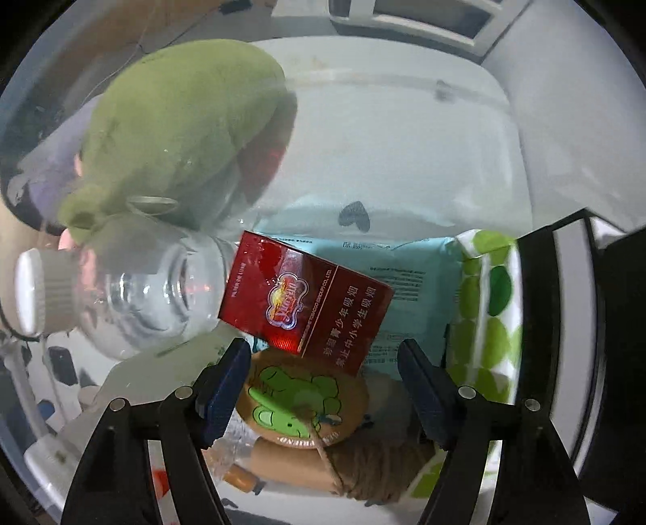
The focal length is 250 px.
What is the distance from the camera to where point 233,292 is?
0.118 m

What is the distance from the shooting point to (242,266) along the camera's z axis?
0.384 ft

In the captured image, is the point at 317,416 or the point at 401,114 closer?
the point at 317,416

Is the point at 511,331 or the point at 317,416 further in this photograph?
the point at 317,416

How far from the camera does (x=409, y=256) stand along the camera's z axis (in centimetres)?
14.9

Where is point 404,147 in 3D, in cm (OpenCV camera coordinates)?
(7.2, -11.8, 19.3)

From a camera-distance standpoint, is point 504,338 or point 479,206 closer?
point 504,338

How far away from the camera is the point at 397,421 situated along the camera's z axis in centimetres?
16.9

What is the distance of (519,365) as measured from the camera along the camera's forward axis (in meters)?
0.078

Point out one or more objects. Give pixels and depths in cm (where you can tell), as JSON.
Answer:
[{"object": "clear bottle", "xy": [133, 299]}, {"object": "light blue wipes pack", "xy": [408, 279], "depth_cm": 14.9}, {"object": "red cigarette box", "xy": [307, 299], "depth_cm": 11.6}, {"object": "twine roll", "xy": [363, 469]}, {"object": "green-dotted pack", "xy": [489, 307], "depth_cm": 10.2}]

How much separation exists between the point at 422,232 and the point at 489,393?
141 mm

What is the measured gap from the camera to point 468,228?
0.195 metres

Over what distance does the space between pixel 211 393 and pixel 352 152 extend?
0.200 m

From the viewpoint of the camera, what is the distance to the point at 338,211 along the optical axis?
7.68 inches

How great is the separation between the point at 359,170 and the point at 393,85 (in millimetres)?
113

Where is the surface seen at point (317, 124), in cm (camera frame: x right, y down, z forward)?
(-0.6, -13.7, 19.2)

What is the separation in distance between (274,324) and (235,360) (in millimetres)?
30

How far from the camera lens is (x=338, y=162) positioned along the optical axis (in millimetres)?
194
